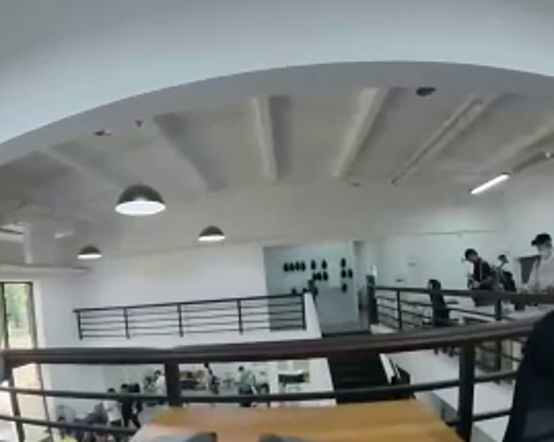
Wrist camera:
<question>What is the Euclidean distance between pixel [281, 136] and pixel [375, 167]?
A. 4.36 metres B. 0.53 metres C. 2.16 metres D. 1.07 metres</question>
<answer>C.</answer>
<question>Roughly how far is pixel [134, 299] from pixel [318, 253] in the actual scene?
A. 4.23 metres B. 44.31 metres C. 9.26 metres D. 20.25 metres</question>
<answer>A.</answer>
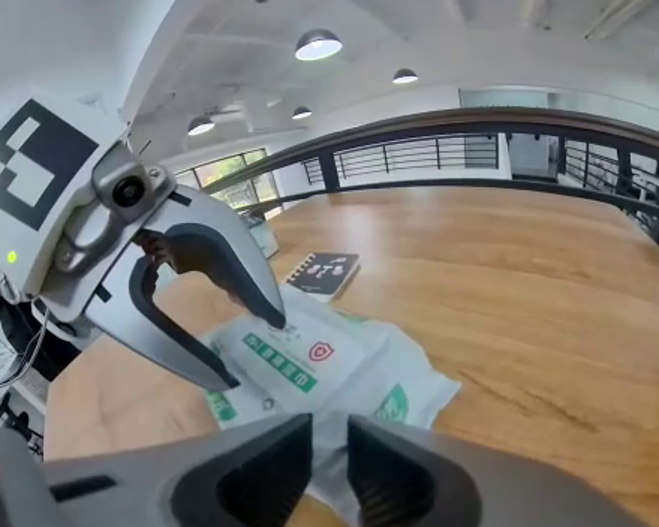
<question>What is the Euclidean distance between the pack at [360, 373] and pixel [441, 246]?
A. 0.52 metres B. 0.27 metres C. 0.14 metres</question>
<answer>B.</answer>
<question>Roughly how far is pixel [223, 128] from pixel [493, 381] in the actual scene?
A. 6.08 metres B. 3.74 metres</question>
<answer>A.</answer>
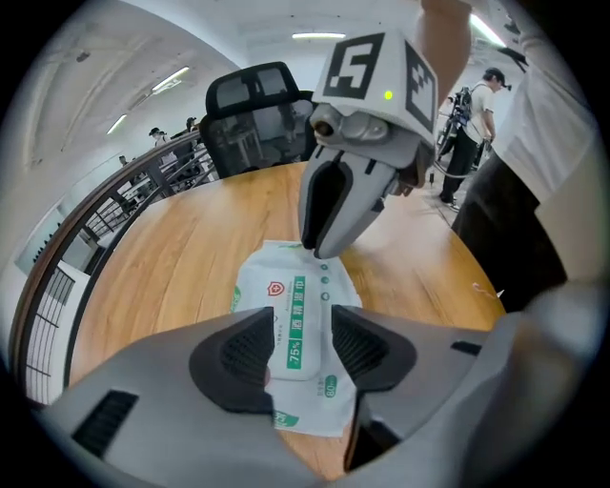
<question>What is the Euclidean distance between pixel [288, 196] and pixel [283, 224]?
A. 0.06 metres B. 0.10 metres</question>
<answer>B.</answer>
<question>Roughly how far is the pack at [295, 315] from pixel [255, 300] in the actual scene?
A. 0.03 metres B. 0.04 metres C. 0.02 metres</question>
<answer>B.</answer>
